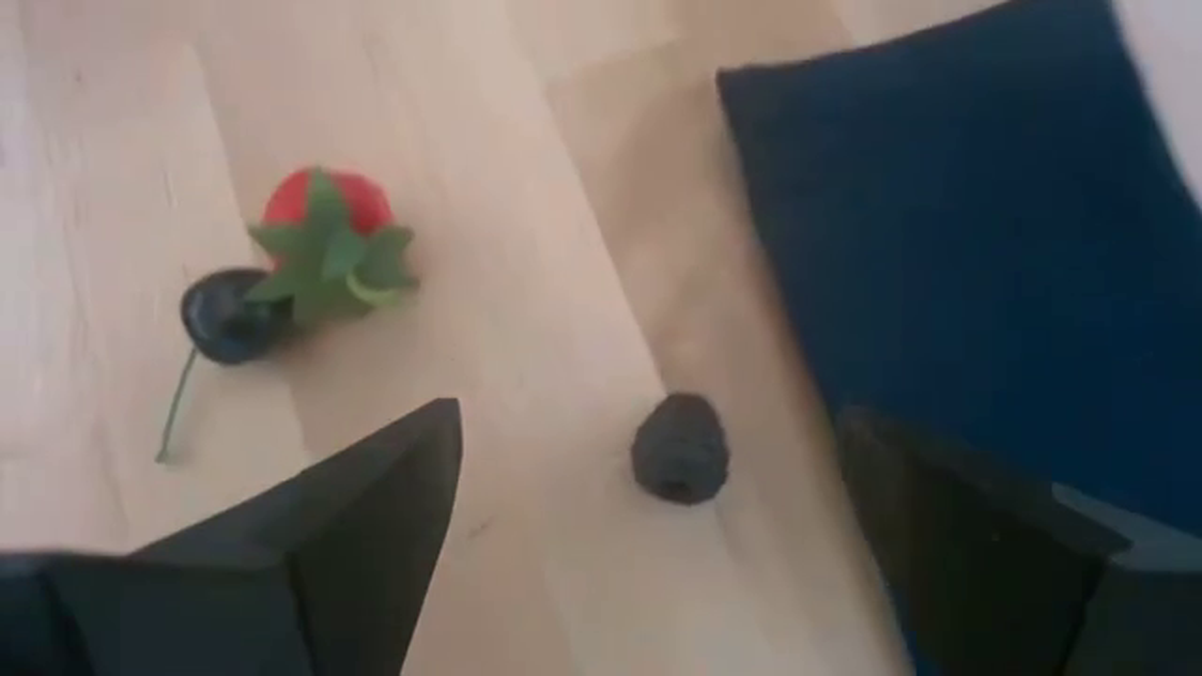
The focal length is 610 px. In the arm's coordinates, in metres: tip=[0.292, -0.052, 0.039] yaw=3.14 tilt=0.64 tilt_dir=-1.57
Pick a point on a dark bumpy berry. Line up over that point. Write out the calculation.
Dark bumpy berry: at (677, 449)
Spot straight below the gripper: (645, 454)
Gap right in the image ~ 0.007 m
Gap up in the image ~ 0.000 m
Image right, in the arm's axes = (cos(yaw), sin(yaw)) = (cos(3.14), sin(3.14)) = (-1.000, 0.002)
Image up, in the arm's axes = (-sin(yaw), cos(yaw)) = (-0.002, -1.000)
Move = gap right * image right + gap up * image up = 0.007 * (-1.000, 0.002) + 0.000 * (-0.002, -1.000) = (-0.007, 0.000) m
New position = tip + move = (0.292, -0.052) + (-0.007, 0.000) = (0.285, -0.052) m
Length of the move = sqrt((-0.007)**2 + 0.000**2) = 0.007 m
Lined up to begin with (within 0.02 m)? 0.007 < 0.02, so yes
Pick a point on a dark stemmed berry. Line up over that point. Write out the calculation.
Dark stemmed berry: at (230, 312)
Spot straight below the gripper: (645, 454)
Gap right in the image ~ -0.095 m
Gap up in the image ~ 0.031 m
Image right, in the arm's axes = (cos(yaw), sin(yaw)) = (cos(3.14), sin(3.14)) = (-1.000, 0.002)
Image up, in the arm's axes = (-sin(yaw), cos(yaw)) = (-0.002, -1.000)
Move = gap right * image right + gap up * image up = -0.095 * (-1.000, 0.002) + 0.031 * (-0.002, -1.000) = (0.095, -0.031) m
New position = tip + move = (0.292, -0.052) + (0.095, -0.031) = (0.387, -0.083) m
Length of the move = sqrt(0.095**2 + (-0.031)**2) = 0.100 m
Lined up to begin with (within 0.02 m)? 0.100 >= 0.02, so no
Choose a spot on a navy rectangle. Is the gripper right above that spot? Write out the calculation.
Navy rectangle: at (958, 243)
Spot straight below the gripper: (645, 454)
Gap right in the image ~ 0.079 m
Gap up in the image ~ 0.051 m
Image right, in the arm's axes = (cos(yaw), sin(yaw)) = (cos(3.14), sin(3.14)) = (-1.000, 0.002)
Image up, in the arm's axes = (-sin(yaw), cos(yaw)) = (-0.002, -1.000)
Move = gap right * image right + gap up * image up = 0.079 * (-1.000, 0.002) + 0.051 * (-0.002, -1.000) = (-0.079, -0.051) m
New position = tip + move = (0.292, -0.052) + (-0.079, -0.051) = (0.213, -0.103) m
Length of the move = sqrt((-0.079)**2 + (-0.051)**2) = 0.094 m
Lined up (within 0.02 m)? 0.094 >= 0.02, so no
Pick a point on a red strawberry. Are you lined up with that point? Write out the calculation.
Red strawberry: at (325, 222)
Spot straight below the gripper: (645, 454)
Gap right in the image ~ -0.072 m
Gap up in the image ~ 0.050 m
Image right, in the arm's axes = (cos(yaw), sin(yaw)) = (cos(3.14), sin(3.14)) = (-1.000, 0.002)
Image up, in the arm's axes = (-sin(yaw), cos(yaw)) = (-0.002, -1.000)
Move = gap right * image right + gap up * image up = -0.072 * (-1.000, 0.002) + 0.050 * (-0.002, -1.000) = (0.072, -0.050) m
New position = tip + move = (0.292, -0.052) + (0.072, -0.050) = (0.364, -0.102) m
Length of the move = sqrt(0.072**2 + (-0.050)**2) = 0.088 m
Lined up (within 0.02 m)? 0.088 >= 0.02, so no
